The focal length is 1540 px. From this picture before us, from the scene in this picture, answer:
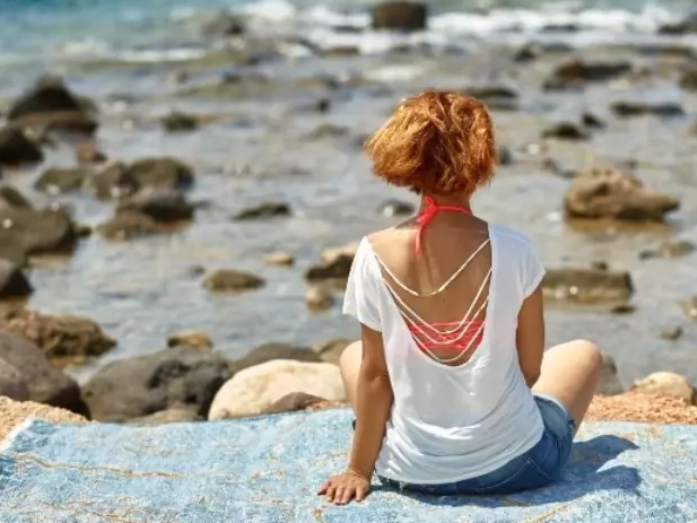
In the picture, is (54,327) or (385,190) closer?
(54,327)

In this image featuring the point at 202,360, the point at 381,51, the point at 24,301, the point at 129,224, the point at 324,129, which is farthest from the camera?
the point at 381,51

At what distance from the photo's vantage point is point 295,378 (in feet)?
27.1

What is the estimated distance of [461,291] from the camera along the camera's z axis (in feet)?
18.2

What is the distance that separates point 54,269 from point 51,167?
4.35 m

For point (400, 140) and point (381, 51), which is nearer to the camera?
point (400, 140)

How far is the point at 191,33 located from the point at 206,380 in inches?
844

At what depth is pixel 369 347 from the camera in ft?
18.5

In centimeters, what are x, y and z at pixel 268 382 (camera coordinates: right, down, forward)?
(-43, 65, 832)

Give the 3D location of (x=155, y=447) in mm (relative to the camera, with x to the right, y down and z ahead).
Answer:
(-779, 754, 6280)

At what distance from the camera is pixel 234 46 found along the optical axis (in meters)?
27.5

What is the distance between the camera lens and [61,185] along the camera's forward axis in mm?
16250

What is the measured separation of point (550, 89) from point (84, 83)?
701cm

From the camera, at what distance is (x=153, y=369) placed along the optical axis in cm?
910

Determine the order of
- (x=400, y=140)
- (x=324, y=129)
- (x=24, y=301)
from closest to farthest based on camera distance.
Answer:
(x=400, y=140) → (x=24, y=301) → (x=324, y=129)

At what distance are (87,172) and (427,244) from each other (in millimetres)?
11451

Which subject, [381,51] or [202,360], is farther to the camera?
[381,51]

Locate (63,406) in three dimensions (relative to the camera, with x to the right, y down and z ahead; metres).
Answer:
(-1.64, 0.83, 8.99)

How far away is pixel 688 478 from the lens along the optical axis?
5746 mm

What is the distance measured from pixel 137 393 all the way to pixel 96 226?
5634 mm

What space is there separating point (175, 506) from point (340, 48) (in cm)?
2239

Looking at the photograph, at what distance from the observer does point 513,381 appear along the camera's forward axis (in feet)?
18.5

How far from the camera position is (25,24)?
3034 centimetres
